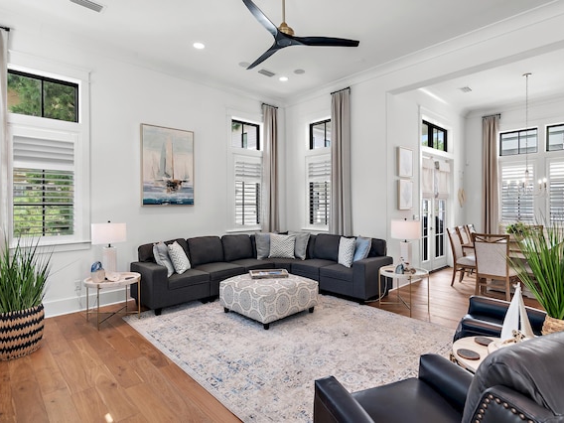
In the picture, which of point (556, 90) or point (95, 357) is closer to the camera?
point (95, 357)

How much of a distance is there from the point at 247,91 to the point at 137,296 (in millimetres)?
4047

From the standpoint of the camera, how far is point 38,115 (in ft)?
13.7

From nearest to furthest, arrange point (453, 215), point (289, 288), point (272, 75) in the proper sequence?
point (289, 288), point (272, 75), point (453, 215)

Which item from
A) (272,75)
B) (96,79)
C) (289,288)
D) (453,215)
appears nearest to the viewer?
(289,288)

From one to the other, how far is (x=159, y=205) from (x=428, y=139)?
527 centimetres

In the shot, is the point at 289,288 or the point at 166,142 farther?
the point at 166,142

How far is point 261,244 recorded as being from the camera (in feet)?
19.0

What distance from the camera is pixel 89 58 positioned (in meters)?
4.51

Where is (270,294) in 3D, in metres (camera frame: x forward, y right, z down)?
(3.71, -0.13, 0.93)

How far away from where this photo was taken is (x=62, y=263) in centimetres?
429

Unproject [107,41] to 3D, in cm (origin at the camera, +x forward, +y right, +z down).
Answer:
(443, -231, -226)

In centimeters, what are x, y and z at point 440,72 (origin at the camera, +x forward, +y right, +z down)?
(455, 220, -192)

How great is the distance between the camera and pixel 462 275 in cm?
577

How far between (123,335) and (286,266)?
8.62ft

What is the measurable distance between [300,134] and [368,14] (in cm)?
305

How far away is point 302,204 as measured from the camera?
665 centimetres

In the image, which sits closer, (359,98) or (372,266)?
(372,266)

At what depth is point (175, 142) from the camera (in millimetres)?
5319

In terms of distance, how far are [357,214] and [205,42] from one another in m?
3.54

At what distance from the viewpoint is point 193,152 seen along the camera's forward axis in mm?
5525

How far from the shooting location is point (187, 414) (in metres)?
2.22

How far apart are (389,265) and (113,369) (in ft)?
12.1
